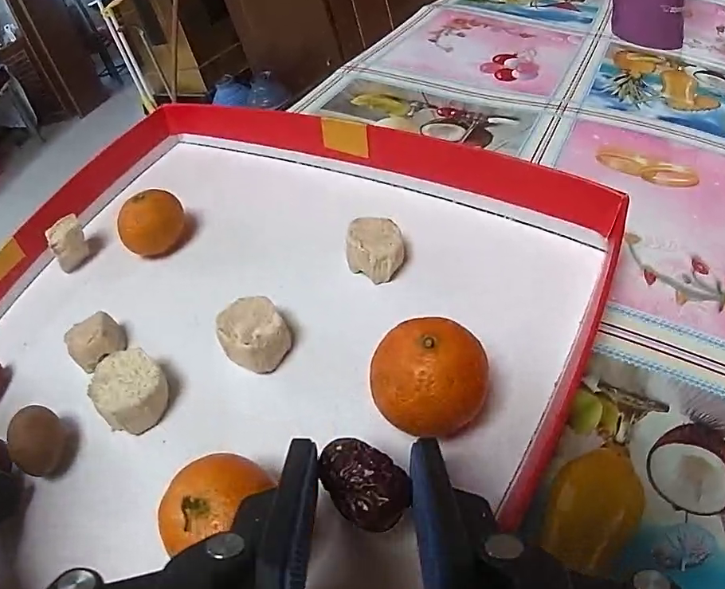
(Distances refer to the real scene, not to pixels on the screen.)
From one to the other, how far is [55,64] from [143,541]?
3.757m

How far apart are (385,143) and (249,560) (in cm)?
17.6

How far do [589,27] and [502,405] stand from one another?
0.364m

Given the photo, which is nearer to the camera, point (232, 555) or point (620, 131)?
point (232, 555)

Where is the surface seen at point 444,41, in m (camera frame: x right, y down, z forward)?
(0.062, -0.193, 0.335)

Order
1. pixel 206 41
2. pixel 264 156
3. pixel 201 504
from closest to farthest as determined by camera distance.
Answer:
pixel 201 504
pixel 264 156
pixel 206 41

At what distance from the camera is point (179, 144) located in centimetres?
28.4

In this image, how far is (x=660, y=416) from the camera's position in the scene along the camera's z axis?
0.425ft

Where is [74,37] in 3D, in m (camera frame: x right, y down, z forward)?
(-2.057, -1.908, 2.745)

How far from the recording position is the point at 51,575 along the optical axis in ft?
0.400

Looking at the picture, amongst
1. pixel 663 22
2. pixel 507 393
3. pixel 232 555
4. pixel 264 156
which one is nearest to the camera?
pixel 232 555

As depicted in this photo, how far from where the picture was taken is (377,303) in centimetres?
17.4

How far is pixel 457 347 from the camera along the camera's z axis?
0.124 m

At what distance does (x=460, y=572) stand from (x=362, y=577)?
59 millimetres

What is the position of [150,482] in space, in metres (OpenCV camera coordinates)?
(-0.069, 0.060, 0.141)

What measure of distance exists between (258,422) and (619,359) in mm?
120

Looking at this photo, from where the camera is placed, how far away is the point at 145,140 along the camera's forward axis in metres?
0.267

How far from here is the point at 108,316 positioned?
0.176 meters

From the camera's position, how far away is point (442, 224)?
19.5 cm

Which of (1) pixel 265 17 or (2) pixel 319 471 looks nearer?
(2) pixel 319 471

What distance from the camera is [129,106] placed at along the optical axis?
279.1cm

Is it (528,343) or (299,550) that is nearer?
(299,550)

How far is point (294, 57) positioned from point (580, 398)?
1.589 meters
